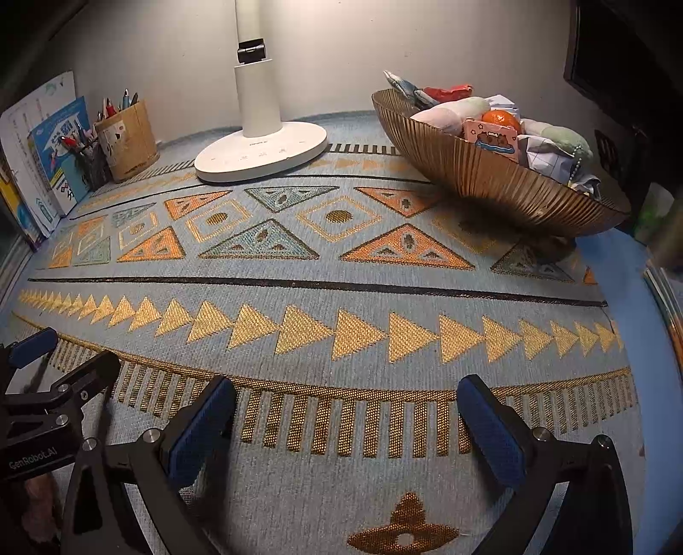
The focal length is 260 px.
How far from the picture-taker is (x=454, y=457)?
9.3 cm

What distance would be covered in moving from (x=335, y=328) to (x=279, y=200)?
0.128 m

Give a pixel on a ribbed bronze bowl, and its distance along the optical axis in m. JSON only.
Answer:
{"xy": [490, 179], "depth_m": 0.122}

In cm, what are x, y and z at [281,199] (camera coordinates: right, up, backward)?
(-5.2, 8.5, -20.1)

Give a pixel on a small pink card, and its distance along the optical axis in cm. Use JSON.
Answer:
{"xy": [490, 139], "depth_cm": 13.4}

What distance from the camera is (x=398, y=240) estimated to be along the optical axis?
0.558 ft

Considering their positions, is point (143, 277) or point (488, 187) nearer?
point (488, 187)

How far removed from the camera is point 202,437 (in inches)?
2.89

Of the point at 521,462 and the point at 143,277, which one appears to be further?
the point at 143,277

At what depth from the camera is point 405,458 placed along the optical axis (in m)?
0.094

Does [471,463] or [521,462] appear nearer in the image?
[521,462]

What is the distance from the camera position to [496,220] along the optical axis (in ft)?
0.620

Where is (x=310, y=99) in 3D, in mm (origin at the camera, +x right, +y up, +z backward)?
(-49, 286, -286)

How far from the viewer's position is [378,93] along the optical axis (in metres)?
0.194

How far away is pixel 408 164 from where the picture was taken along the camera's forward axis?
9.53 inches

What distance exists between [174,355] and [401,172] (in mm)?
243

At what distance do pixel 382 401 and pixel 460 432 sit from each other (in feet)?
0.130

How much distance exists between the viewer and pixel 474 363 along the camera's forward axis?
0.390 ft

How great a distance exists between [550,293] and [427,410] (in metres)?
0.128
